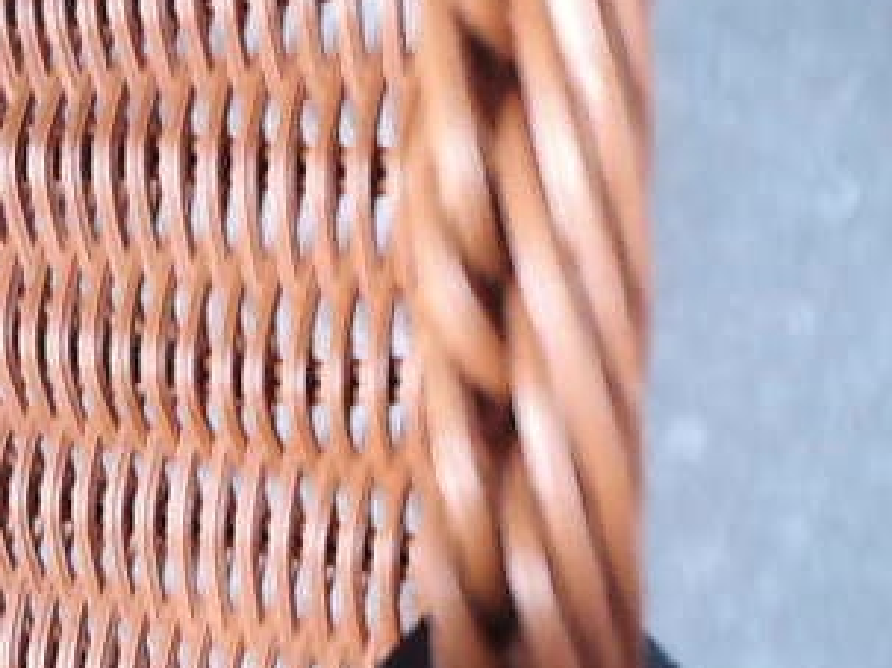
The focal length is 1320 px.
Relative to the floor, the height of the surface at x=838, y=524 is 0 mm.
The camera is 370 mm above the floor.
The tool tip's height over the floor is 237 mm.
